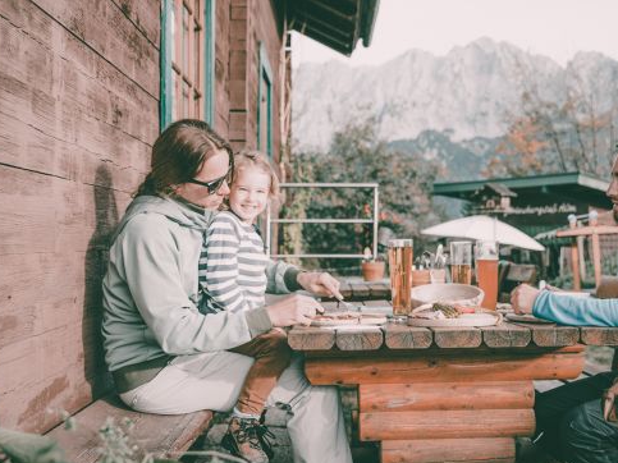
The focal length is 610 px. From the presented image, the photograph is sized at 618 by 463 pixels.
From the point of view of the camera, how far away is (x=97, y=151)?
7.59 ft

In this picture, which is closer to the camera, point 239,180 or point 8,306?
point 8,306

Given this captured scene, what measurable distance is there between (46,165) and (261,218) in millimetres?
4945

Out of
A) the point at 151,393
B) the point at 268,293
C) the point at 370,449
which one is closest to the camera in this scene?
the point at 151,393

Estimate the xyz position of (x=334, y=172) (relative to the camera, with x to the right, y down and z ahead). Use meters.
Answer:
(0.97, -2.21, 22.80)

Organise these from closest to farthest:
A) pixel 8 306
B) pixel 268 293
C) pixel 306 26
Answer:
pixel 8 306 → pixel 268 293 → pixel 306 26

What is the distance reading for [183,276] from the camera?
7.54ft

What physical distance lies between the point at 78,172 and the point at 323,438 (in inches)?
49.0

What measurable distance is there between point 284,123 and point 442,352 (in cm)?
932

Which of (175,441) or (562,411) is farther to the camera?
(562,411)

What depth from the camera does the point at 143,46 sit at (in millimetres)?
2921

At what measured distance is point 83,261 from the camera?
2219 millimetres

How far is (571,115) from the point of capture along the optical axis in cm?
3495

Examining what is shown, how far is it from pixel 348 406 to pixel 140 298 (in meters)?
2.72

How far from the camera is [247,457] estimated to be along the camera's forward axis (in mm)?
2200

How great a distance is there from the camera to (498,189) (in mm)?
13095

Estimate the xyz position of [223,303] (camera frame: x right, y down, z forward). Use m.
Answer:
(-0.33, 0.28, 2.43)

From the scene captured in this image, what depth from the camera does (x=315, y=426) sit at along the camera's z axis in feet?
7.30

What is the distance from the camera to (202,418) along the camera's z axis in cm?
213

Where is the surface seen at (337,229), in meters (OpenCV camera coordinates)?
(0.75, -0.05, 16.00)

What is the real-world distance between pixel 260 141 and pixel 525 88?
1293 inches

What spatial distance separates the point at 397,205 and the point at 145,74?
67.3ft
